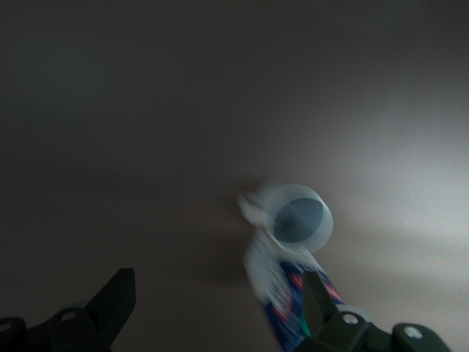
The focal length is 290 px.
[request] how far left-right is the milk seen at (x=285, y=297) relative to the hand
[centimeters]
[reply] Right 7 centimeters
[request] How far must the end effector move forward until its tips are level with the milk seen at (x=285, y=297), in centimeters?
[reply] 16 centimeters
